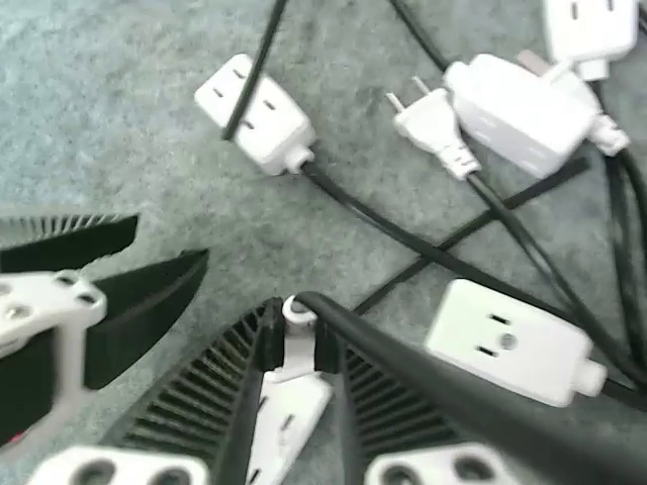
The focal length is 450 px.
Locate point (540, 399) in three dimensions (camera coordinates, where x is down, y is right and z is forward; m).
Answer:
(0.053, 0.069, 0.153)

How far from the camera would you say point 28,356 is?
0.110 meters

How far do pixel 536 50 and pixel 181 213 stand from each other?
6.83 inches

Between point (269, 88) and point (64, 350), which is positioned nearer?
point (64, 350)

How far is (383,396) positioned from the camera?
0.306 ft

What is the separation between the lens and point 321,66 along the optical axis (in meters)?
0.214

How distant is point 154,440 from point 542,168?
0.162 meters

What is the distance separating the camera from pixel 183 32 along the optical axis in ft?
0.765

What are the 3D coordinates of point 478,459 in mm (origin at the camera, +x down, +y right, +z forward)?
(36, 24, 75)

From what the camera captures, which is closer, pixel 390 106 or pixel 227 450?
pixel 227 450

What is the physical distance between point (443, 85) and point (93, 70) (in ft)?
0.592

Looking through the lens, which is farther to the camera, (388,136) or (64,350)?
(388,136)

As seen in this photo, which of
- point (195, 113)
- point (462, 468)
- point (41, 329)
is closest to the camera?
point (462, 468)

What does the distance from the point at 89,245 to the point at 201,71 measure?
4.22 inches

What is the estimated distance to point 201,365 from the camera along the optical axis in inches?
3.95

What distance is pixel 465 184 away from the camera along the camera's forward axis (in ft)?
0.624

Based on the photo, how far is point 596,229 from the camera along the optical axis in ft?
0.580

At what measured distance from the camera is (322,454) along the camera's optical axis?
182mm

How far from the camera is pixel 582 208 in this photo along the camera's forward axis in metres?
0.179

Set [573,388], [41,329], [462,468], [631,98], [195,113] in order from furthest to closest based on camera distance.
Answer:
1. [195,113]
2. [631,98]
3. [573,388]
4. [41,329]
5. [462,468]

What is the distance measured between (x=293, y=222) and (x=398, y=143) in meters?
0.058

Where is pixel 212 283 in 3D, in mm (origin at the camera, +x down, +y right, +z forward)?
(18, -54, 205)

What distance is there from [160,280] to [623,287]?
0.167 m
